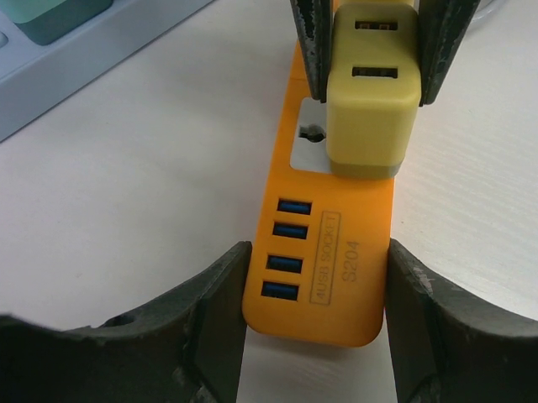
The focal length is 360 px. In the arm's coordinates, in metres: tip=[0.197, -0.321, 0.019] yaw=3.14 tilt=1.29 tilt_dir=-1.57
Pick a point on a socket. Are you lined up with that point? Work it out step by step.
Socket: at (23, 75)
Going straight down, the gripper lands at: (317, 248)
Error right in the image ≈ -0.133 m
Error up in the image ≈ 0.076 m
Image right, in the arm's axes = (cos(yaw), sin(yaw)) = (cos(3.14), sin(3.14)) = (-1.000, 0.002)
Image up, in the arm's axes = (-sin(yaw), cos(yaw)) = (-0.002, -1.000)
Move = error right × image right + error up × image up = -0.133 × (-1.000, 0.002) + 0.076 × (-0.002, -1.000) = (0.133, -0.076) m
New position = tip + move = (0.197, -0.321) + (0.133, -0.076) = (0.330, -0.397) m
Distance to move = √(0.133² + (-0.076)²) = 0.153 m
Lined up (within 0.02 m)? 0.153 ≥ 0.02, so no
